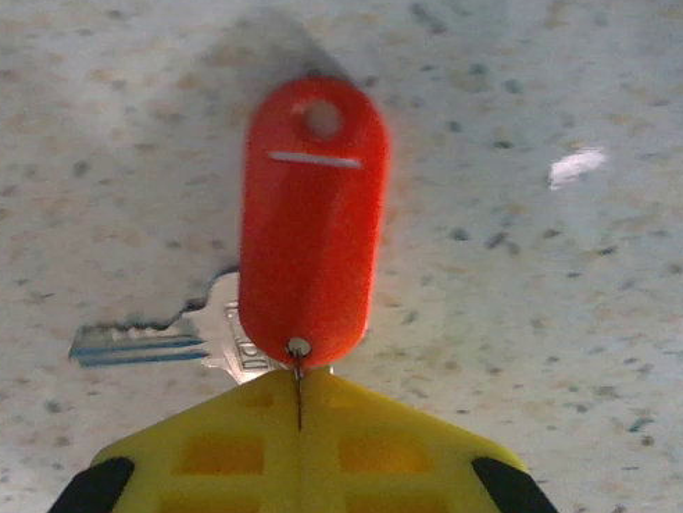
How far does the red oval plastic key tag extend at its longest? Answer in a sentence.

A ruler laid along the red oval plastic key tag would read about 4.2 cm.

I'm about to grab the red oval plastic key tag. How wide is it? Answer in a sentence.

The physical width of the red oval plastic key tag comes out to 2.1 cm.

